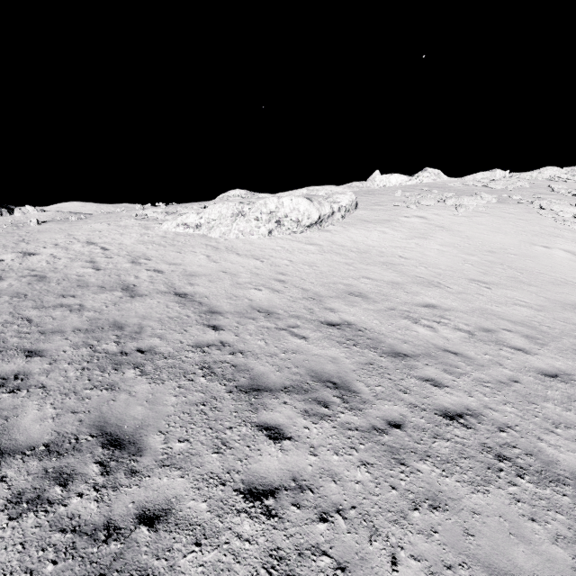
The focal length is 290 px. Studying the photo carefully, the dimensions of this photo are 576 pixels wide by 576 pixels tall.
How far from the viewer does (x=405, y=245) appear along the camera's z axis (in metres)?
18.1

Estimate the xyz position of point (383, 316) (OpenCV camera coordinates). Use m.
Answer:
(3.35, 0.99, 10.06)

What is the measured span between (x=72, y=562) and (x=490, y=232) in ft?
80.0

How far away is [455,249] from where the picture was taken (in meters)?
17.4

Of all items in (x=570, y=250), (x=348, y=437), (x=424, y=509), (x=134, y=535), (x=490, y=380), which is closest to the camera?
(x=134, y=535)

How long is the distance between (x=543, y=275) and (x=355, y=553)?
1690 cm

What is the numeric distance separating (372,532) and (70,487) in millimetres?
3890

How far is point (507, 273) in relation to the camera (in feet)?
48.1

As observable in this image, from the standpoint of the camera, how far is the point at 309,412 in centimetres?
542

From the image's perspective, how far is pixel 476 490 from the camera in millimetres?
4258

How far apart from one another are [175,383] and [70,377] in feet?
6.88

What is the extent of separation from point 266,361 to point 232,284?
567 centimetres

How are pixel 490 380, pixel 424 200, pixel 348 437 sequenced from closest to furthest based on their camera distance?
pixel 348 437 < pixel 490 380 < pixel 424 200

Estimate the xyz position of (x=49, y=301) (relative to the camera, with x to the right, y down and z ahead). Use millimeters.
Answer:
(-7947, 434, 9578)

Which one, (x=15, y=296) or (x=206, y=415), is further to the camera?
(x=15, y=296)

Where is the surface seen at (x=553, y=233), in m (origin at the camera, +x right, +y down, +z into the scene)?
(18.28, -3.74, 19.80)

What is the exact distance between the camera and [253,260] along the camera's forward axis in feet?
50.2

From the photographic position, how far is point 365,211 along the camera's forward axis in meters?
24.1

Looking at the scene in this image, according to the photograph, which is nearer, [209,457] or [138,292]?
[209,457]

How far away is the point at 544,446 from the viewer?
528 cm

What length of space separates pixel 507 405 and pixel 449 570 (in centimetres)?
423

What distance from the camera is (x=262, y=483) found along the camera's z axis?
403 cm

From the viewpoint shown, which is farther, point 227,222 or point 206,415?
point 227,222
